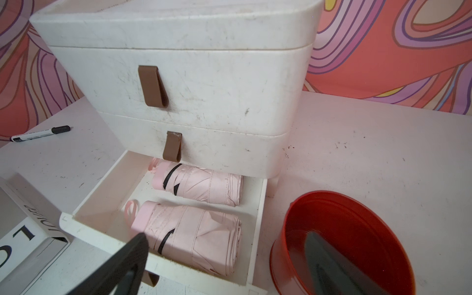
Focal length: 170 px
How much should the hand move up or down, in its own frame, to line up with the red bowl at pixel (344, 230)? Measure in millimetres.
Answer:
down: 75
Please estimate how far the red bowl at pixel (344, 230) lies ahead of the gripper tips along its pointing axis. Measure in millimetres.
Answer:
67
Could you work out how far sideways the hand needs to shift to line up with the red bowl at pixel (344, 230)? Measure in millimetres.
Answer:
right: 132
